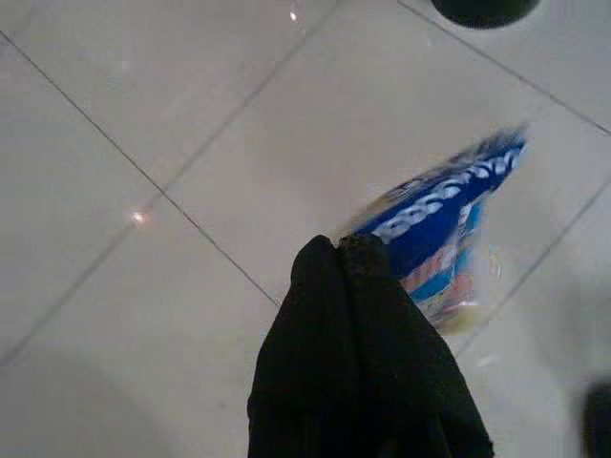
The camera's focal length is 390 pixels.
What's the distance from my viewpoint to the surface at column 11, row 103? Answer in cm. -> approximately 84.7 cm
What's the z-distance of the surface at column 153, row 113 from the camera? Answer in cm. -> approximately 78.8 cm
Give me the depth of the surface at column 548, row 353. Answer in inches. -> approximately 21.4 in
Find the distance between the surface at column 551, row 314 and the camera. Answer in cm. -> approximately 55.6 cm
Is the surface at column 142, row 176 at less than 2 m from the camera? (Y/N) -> Y
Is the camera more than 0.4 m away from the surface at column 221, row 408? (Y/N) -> Y
